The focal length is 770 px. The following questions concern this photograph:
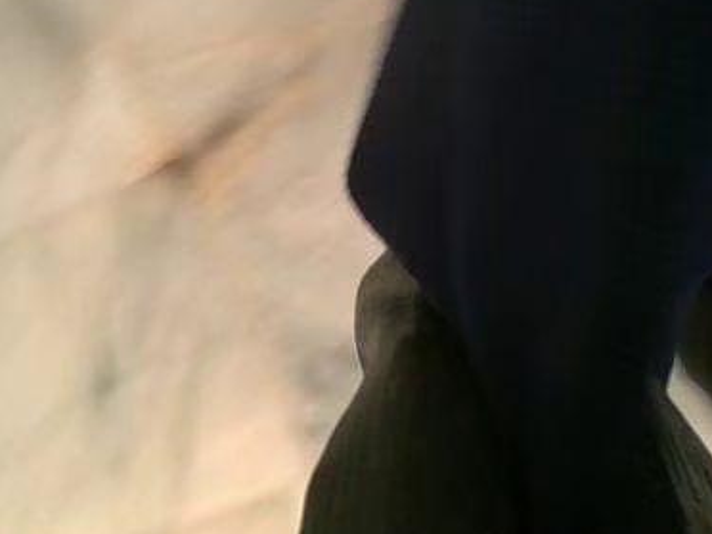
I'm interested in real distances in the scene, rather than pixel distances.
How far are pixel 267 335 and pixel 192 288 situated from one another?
0.274 ft

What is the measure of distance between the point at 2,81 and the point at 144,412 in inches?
15.74

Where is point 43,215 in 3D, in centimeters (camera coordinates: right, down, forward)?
(-32.1, -5.4, 82.7)

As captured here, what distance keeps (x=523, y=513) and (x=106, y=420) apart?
761 mm

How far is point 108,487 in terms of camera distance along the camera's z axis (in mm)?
772

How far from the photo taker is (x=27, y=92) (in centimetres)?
84.8

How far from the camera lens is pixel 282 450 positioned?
2.308ft

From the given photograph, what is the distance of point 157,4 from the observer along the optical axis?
31.23 inches

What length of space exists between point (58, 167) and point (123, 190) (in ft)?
0.312

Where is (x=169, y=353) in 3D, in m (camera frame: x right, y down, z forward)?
(-0.170, 0.079, 0.730)

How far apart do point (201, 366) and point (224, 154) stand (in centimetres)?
19.5

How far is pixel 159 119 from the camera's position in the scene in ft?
2.513

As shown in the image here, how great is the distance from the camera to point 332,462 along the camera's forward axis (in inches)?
2.58

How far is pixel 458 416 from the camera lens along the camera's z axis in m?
0.063

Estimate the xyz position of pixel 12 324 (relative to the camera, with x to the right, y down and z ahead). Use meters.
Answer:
(-0.355, 0.059, 0.835)

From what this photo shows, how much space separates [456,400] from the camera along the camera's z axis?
64mm

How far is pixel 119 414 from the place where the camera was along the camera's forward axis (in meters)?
0.758

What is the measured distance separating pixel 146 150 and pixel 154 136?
0.015 m
